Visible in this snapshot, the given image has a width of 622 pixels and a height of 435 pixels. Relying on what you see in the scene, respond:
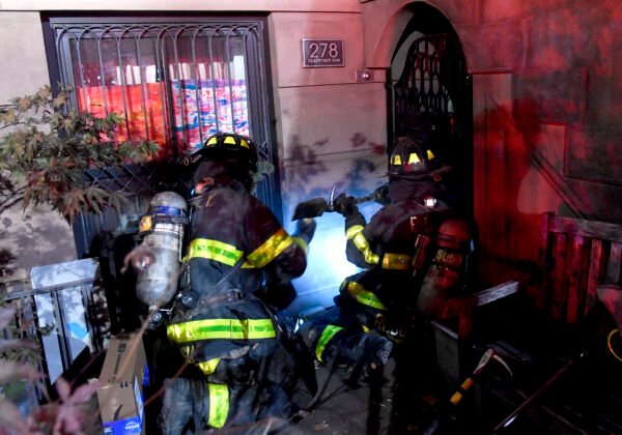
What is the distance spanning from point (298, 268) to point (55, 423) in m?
3.33

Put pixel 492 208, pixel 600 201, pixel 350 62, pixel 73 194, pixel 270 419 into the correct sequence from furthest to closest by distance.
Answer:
pixel 350 62 → pixel 492 208 → pixel 600 201 → pixel 73 194 → pixel 270 419

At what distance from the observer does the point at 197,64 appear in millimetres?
5766

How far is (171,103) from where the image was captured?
5734 millimetres

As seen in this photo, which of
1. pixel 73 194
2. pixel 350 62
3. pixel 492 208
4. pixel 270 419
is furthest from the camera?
pixel 350 62

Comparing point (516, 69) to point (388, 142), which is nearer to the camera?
point (516, 69)

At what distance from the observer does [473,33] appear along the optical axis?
188 inches

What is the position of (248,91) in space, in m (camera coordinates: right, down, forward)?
(-0.67, -1.34, 6.03)

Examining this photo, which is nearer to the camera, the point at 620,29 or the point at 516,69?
the point at 620,29

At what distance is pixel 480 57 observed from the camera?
15.6 ft

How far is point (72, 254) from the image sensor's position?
5.30m

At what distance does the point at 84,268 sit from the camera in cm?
468

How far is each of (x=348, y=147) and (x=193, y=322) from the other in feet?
10.1

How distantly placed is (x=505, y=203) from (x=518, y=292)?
89cm

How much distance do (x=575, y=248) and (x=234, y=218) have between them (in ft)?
7.89

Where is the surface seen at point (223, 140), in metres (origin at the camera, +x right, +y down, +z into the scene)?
(-0.72, -0.63, 4.63)

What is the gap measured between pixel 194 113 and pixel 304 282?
2191 mm

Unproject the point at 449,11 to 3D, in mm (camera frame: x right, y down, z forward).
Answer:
(1222, -1817, 4988)

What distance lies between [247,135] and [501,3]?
284 cm

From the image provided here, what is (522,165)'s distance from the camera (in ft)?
15.2

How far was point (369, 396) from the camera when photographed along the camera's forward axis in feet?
14.8

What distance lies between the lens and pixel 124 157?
14.3ft

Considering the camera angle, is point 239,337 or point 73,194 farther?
point 239,337
